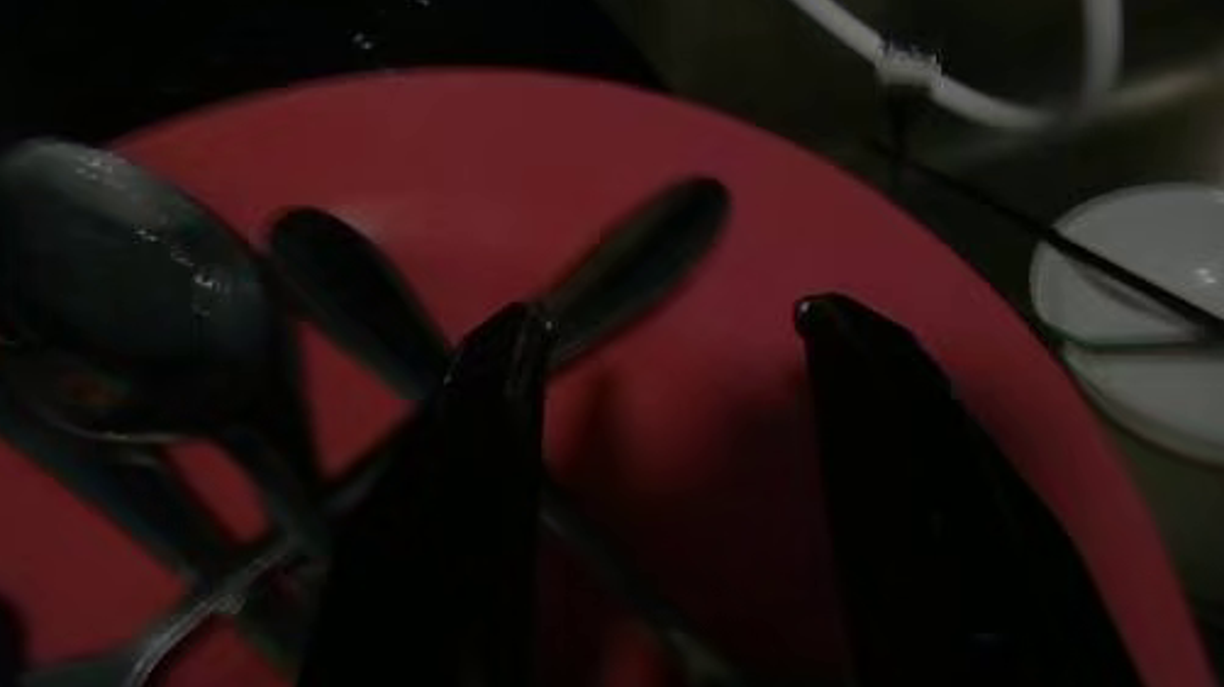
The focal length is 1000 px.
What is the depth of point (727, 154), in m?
0.188
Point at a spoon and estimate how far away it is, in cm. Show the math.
Position in the image: (108, 271)
Endpoints: (116, 438), (225, 226)
Span in pixels = sqrt((225 - 116)**2 + (438 - 226)**2) = 238 px
Real span ~ 3.9 cm
Distance from the camera = focal length * real span / span in pixels = 1000 * 3.9 / 238 = 16.4 cm
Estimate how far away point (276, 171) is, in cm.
18.9
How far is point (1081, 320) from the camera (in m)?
0.393
